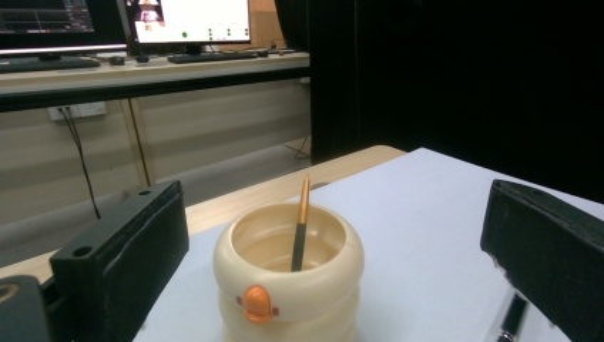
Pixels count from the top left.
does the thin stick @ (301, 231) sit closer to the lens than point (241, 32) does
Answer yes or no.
yes
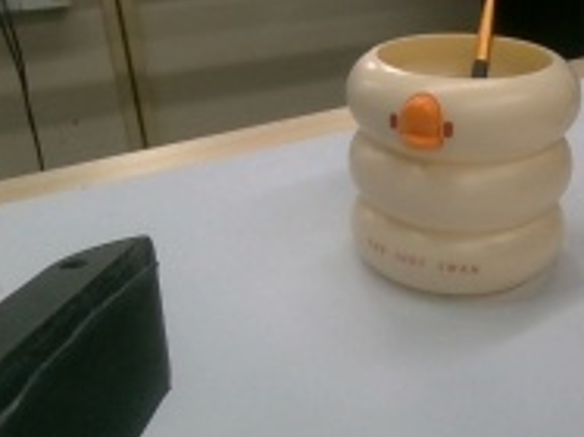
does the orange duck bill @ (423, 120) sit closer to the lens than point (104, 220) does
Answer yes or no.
yes
